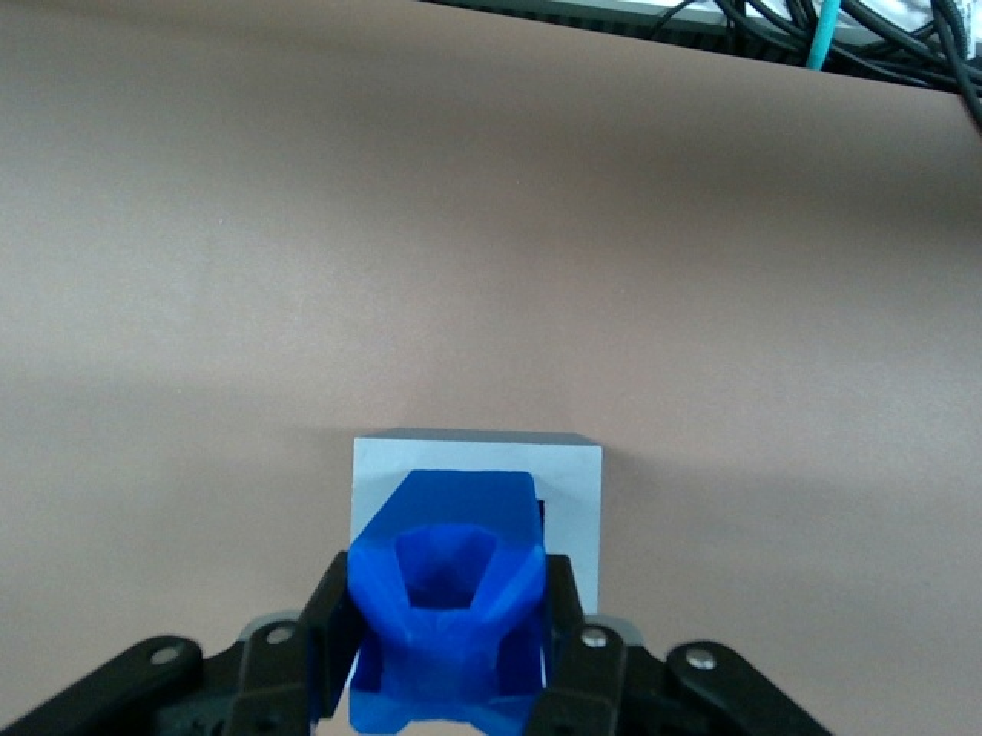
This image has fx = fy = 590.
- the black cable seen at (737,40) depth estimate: 12.4 inches
